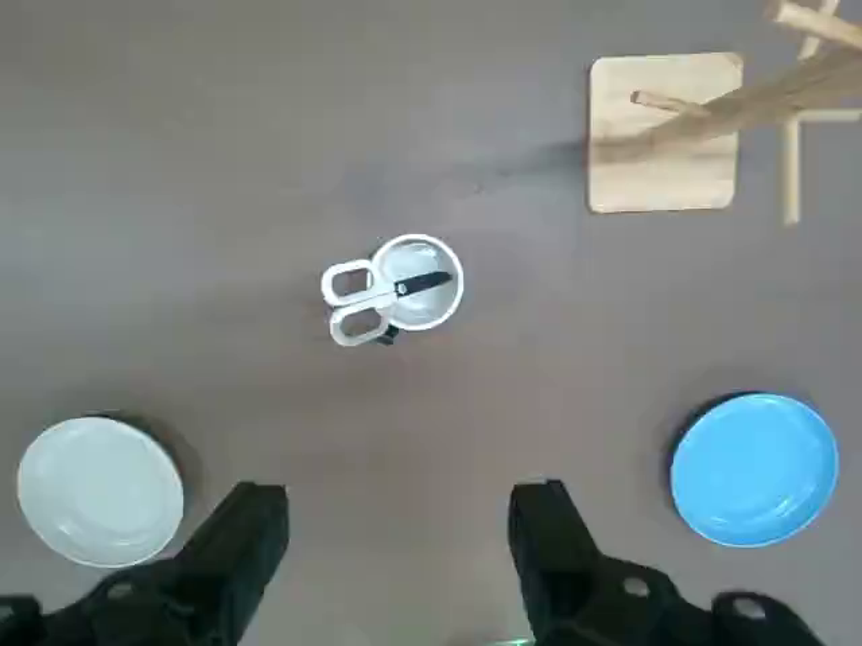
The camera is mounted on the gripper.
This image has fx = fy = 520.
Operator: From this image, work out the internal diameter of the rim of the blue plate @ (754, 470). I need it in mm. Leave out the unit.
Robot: 184
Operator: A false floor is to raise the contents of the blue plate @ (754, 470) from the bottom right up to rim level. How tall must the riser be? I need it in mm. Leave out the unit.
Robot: 19
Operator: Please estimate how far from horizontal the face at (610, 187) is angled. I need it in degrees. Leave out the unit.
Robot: 1
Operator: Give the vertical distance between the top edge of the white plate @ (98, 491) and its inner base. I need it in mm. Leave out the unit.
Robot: 14
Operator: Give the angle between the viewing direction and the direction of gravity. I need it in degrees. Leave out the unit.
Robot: 11
